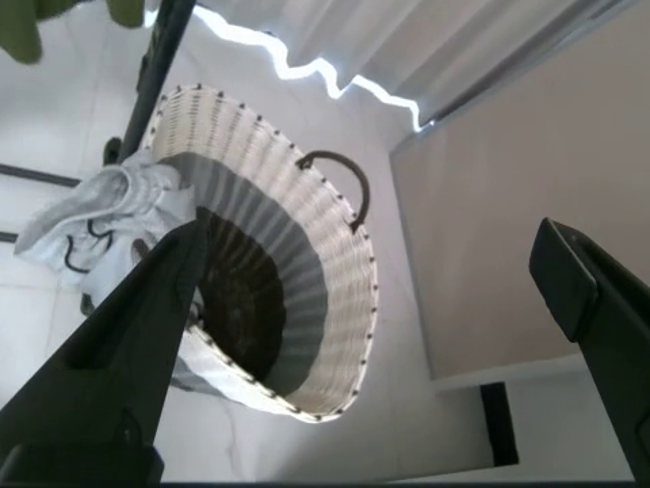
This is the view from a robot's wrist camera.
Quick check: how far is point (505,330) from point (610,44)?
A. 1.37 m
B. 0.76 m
B. 0.76 m
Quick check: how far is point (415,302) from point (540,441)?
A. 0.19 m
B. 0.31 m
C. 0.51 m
C. 0.51 m
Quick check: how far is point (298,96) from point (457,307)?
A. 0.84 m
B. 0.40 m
A. 0.84 m
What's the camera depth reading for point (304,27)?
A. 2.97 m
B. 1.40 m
B. 1.40 m
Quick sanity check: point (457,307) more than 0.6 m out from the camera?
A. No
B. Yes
B. Yes
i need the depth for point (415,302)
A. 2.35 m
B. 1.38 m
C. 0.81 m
B. 1.38 m
